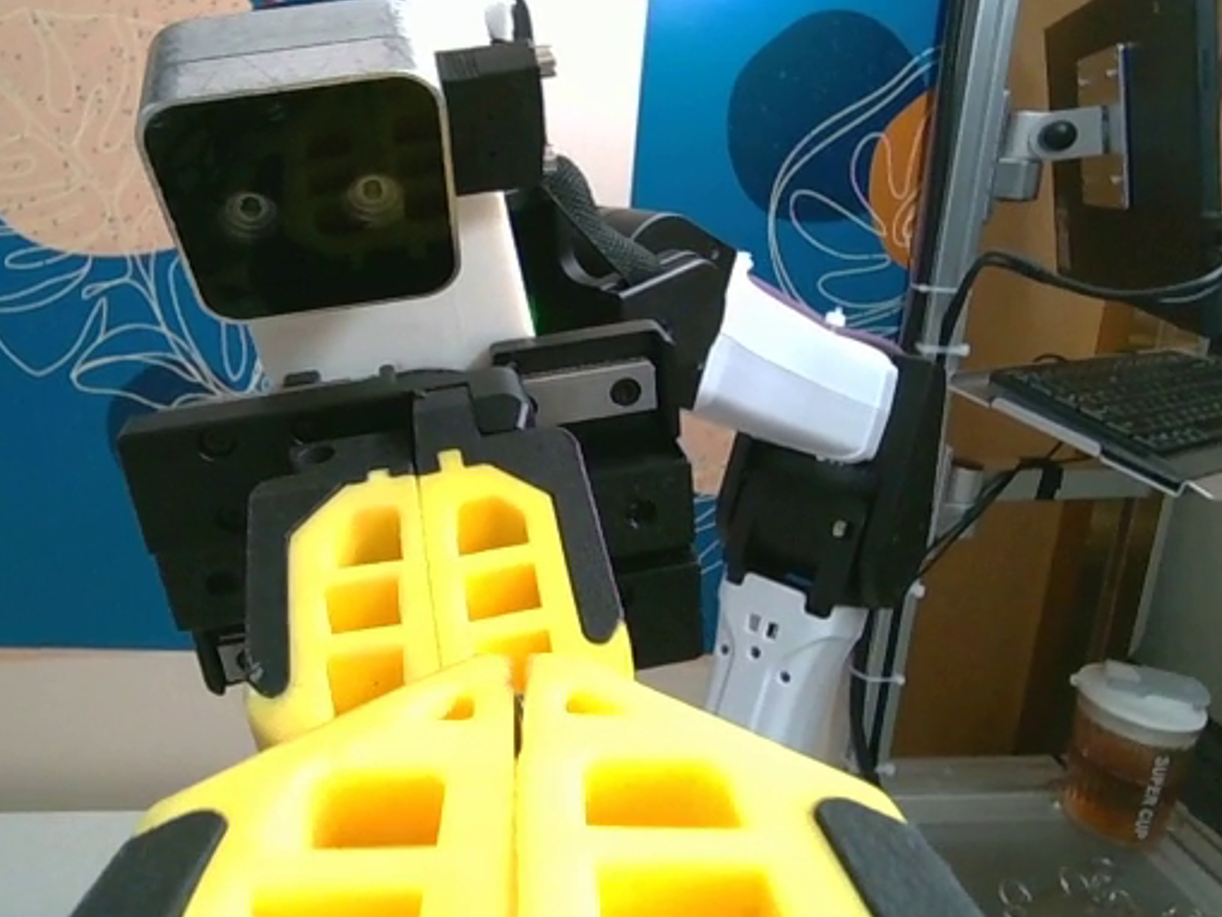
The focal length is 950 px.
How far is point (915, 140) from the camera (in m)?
0.727
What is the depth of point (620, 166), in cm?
71.0
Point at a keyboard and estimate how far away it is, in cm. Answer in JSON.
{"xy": [1158, 404], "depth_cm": 70.1}
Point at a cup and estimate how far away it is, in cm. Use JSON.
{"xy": [1141, 716], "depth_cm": 75.9}
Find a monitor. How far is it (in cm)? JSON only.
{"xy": [1136, 54], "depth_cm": 62.1}
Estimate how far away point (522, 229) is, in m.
0.274
